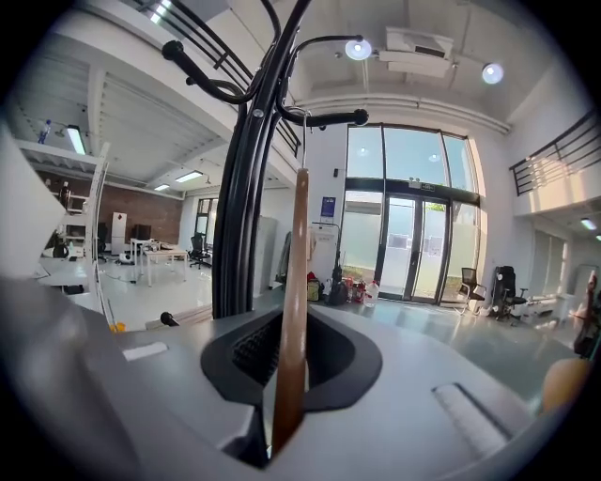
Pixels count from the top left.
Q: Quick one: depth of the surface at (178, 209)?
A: Around 463.2cm
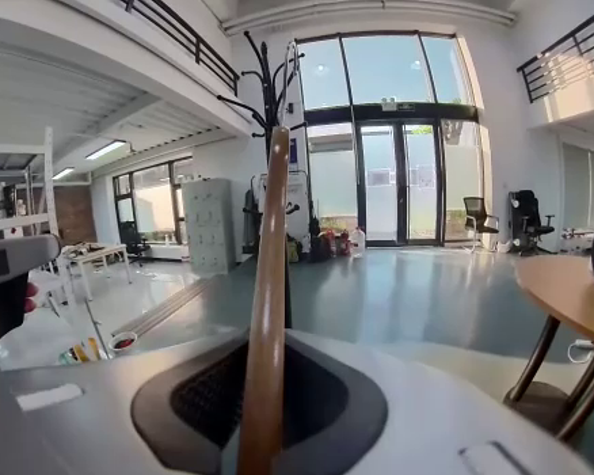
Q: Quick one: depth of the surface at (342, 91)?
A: Around 343.7cm
